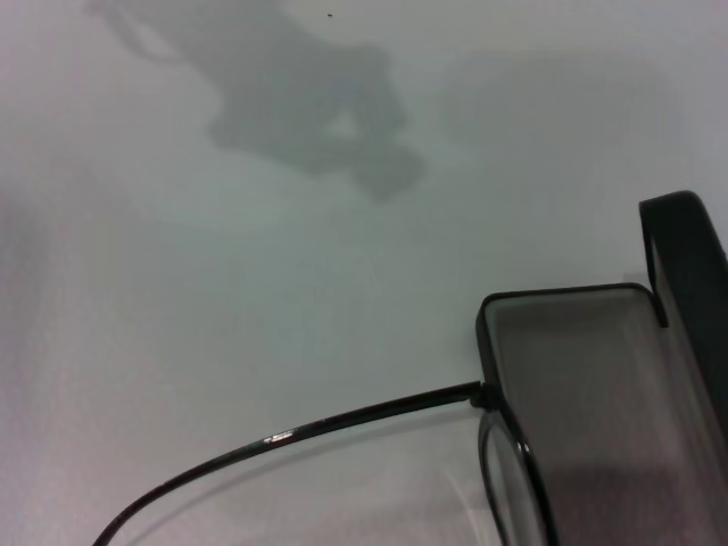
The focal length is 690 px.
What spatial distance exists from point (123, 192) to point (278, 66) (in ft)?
0.292

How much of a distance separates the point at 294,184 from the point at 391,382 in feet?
0.304

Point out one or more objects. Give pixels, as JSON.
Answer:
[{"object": "nearby black glasses case", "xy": [590, 386]}]

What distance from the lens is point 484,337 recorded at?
0.255 meters

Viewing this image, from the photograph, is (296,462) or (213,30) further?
(213,30)

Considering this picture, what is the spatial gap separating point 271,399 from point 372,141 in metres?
0.119

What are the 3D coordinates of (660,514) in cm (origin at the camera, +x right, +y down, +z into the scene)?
(9.6, 8.0, 23.2)

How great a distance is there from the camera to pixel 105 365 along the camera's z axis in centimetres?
25.3

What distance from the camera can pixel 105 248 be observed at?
0.897 ft

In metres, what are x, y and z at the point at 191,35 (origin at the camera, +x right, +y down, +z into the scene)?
(-0.082, -0.109, 0.318)

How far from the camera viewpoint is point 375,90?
30.8cm

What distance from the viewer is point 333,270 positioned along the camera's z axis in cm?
26.7

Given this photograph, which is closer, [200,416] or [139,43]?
[200,416]

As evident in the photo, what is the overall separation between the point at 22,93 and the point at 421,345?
207mm

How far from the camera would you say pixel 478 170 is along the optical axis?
0.291 m

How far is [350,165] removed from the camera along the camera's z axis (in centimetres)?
28.9

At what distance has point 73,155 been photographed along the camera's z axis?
0.956 ft
